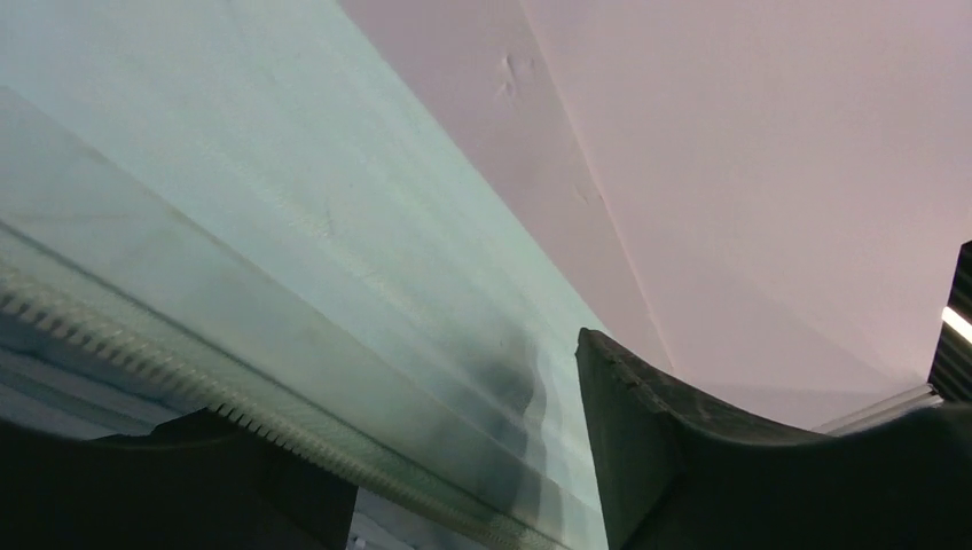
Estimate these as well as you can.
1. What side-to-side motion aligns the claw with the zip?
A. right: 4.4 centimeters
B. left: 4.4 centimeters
B
